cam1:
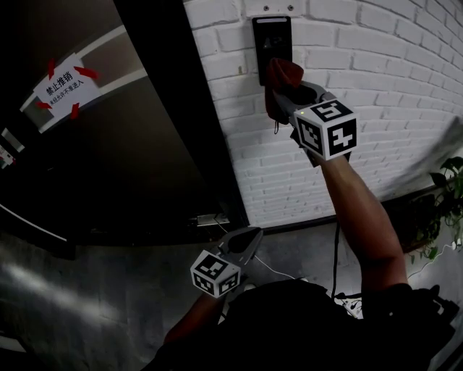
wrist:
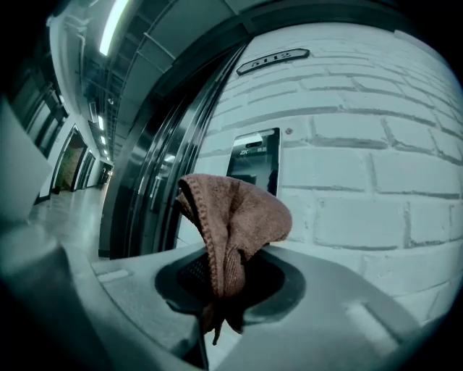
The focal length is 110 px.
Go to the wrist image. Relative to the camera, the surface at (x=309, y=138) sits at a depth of thirteen centimetres.
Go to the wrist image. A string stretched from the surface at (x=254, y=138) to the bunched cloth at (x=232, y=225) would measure twelve centimetres.
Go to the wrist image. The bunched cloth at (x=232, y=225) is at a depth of eight centimetres.
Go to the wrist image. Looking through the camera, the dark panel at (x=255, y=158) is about fourteen centimetres away.
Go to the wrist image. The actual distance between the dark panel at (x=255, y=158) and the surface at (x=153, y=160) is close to one hundred thirteen centimetres.
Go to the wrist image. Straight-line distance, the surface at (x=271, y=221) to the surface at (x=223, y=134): twenty-one centimetres.
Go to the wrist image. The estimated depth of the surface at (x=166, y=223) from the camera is twenty centimetres.
